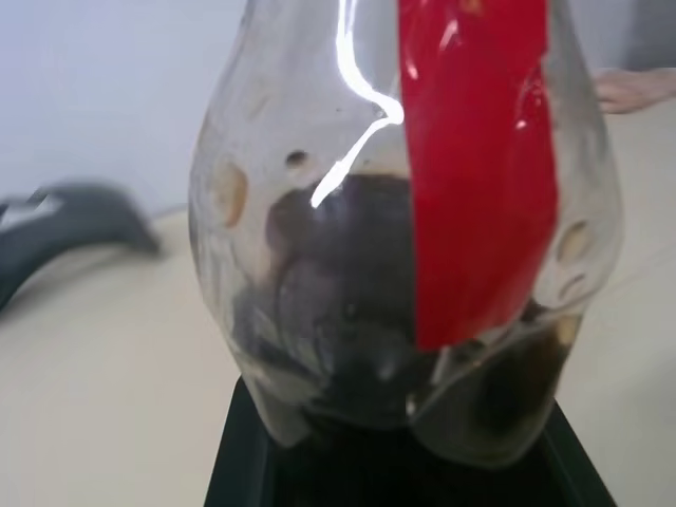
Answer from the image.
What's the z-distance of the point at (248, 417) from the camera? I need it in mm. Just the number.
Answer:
61
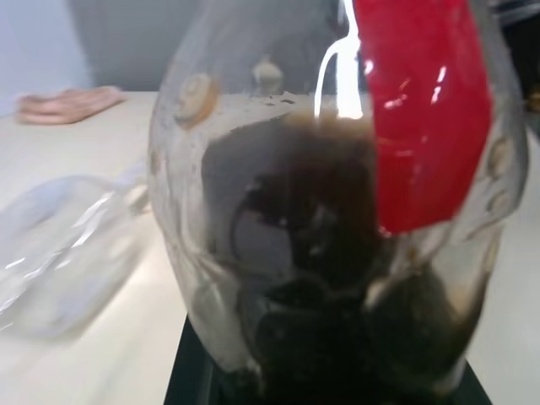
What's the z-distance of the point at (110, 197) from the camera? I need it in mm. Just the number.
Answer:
298
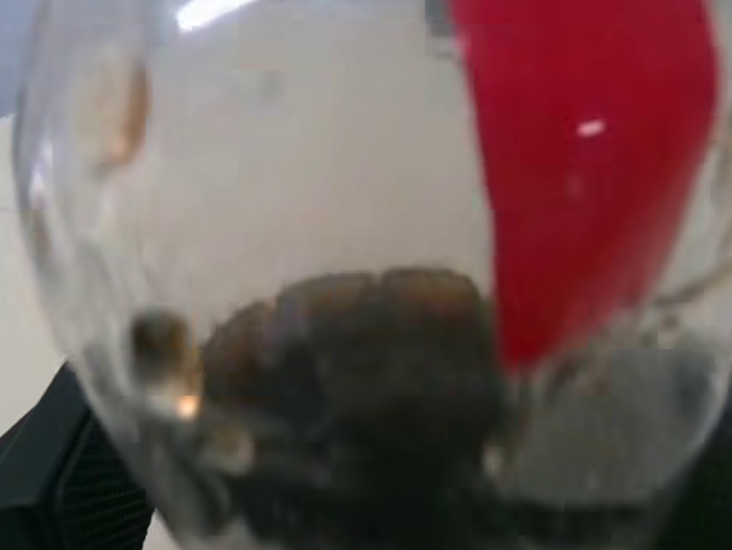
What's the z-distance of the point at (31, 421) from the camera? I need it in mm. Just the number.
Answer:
64
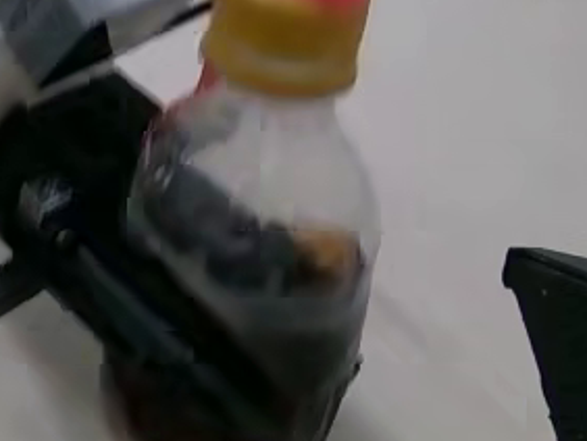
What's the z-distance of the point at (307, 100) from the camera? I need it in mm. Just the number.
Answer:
159
